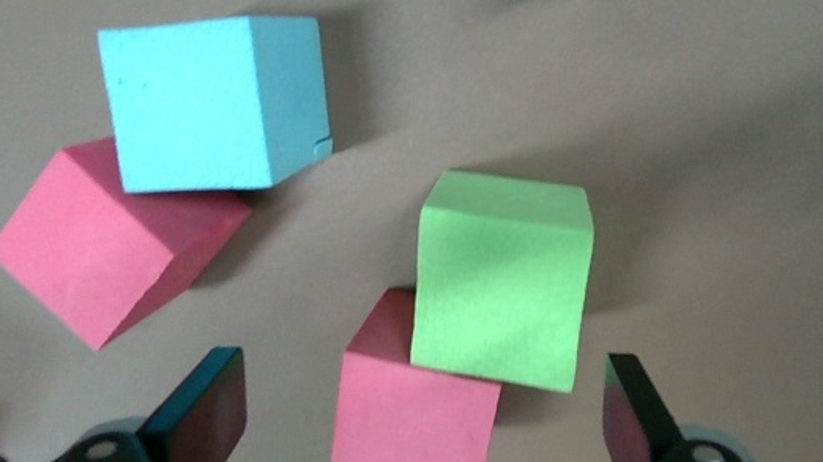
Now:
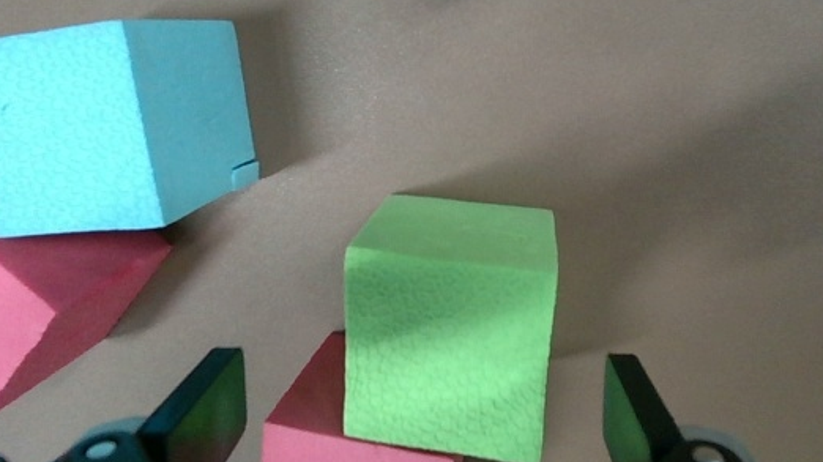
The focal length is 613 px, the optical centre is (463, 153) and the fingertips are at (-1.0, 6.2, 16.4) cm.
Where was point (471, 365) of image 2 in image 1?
[519, 307]
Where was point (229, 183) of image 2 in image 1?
[312, 156]
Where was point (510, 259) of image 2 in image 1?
[554, 221]
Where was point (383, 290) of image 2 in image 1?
[451, 244]
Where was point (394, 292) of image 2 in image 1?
[460, 245]
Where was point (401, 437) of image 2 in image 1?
[458, 366]
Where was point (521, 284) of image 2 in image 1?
[564, 241]
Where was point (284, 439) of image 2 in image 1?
[360, 365]
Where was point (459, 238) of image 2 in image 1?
[511, 205]
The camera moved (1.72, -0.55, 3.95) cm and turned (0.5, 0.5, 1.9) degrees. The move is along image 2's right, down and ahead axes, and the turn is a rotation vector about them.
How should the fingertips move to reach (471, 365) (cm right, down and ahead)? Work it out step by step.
In image 1: (519, 307)
Lens distortion: small
With the camera's turn undone = (519, 307) rotated by (-0.5, -0.5, -1.9) degrees = (519, 311)
Parallax in y = 311 - 365 = -54 px
Pixels from centre = 311 - 153 = 158 px
Depth = (focal length × move down - pixels from centre × move ahead) / parallax = (613 × (-0.55) - 158 × 3.95) / (-54) = (-337.15 - 624.1) / (-54) = -961.25 / (-54) = 17.8 cm
Right of the camera = (x - centre x) × depth / focal length = (471 - 463) × 17.8 / 613 = 0.2 cm
Down from the camera = (y - centre y) × depth / focal length = (365 - 153) × 17.8 / 613 = 6.2 cm
From the fingertips = (right, down, depth) - fingertips = (0.2, 6.2, 17.8) - (-1.0, 6.2, 16.4) = (1.2, 0.0, 1.4) cm
Would closing now pinch that exact spot? maybe
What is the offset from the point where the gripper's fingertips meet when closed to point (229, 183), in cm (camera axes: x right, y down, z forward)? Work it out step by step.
In image 1: (312, 156)
Lens distortion: small
With the camera's turn undone = (312, 156) rotated by (-0.5, -0.5, -1.9) degrees = (307, 166)
Parallax in x = 307 - 229 = 78 px
Pixels from centre = 307 - 463 = -156 px
Depth = (focal length × move right - pixels from centre × move ahead) / parallax = (613 × 1.72 - (-156) × 3.95) / 78 = (1054.36 - (-616.2)) / 78 = 1670.56 / 78 = 21.4 cm
Right of the camera = (x - centre x) × depth / focal length = (229 - 463) × 21.4 / 613 = -8.2 cm
Down from the camera = (y - centre y) × depth / focal length = (183 - 153) × 21.4 / 613 = 1.0 cm
From the fingertips = (right, down, depth) - fingertips = (-8.2, 1.0, 21.4) - (-1.0, 6.2, 16.4) = (-7.2, -5.2, 5.0) cm
Would closing now pinch that exact spot? no
